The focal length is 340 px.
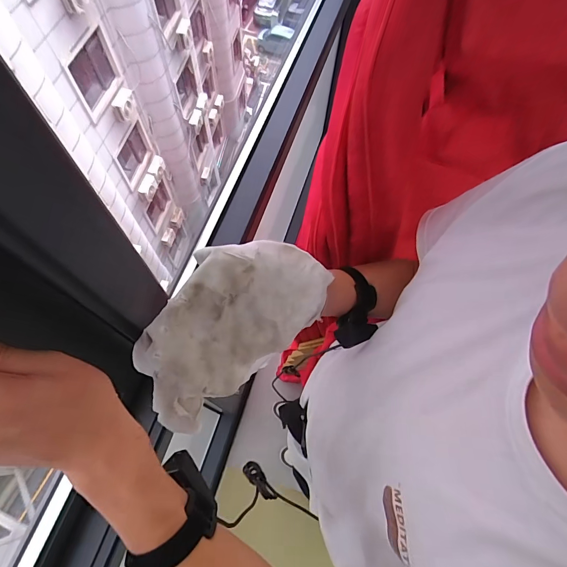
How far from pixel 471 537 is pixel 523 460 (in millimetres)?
61

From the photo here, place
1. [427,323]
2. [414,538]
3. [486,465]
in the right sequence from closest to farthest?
[486,465], [414,538], [427,323]

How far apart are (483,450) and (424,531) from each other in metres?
0.08

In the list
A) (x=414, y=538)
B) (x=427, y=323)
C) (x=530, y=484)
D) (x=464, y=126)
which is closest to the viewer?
(x=530, y=484)

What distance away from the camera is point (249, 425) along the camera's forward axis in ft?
4.77

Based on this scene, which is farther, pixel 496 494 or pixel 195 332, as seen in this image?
pixel 195 332

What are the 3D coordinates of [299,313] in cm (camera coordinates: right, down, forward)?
(1.9, 3.6, 41.0)

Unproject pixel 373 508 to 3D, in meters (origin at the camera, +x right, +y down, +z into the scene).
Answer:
(0.088, 0.220, 0.334)

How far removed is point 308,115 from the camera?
1.56 m

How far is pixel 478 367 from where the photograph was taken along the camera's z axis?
25.8 cm

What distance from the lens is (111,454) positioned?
263 millimetres

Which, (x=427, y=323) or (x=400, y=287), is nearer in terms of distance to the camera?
(x=427, y=323)

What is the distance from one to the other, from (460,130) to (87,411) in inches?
34.18

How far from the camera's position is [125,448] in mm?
269

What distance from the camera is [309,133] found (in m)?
1.66

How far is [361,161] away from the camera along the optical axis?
1.170 ft

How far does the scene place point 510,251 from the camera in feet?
0.91

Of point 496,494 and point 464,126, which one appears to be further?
point 464,126

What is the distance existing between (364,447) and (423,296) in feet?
0.58

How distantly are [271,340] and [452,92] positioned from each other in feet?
2.41

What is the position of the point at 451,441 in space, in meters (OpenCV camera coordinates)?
(0.125, 0.117, 0.255)

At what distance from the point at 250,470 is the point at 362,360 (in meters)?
0.32

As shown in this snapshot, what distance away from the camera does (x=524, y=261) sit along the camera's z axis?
26.2 centimetres
